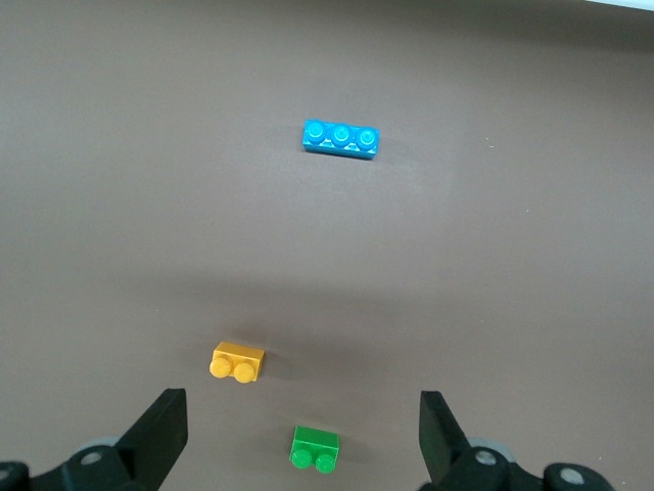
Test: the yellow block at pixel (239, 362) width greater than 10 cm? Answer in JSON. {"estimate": false}
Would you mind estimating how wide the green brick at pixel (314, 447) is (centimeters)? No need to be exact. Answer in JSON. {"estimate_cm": 6}
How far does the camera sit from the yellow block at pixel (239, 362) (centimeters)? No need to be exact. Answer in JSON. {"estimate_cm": 52}
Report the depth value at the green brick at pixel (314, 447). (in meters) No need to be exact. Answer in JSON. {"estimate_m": 0.53}
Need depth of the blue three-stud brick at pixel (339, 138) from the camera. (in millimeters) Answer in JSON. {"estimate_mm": 484}
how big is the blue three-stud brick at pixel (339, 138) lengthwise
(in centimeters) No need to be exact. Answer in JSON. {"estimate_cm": 9}
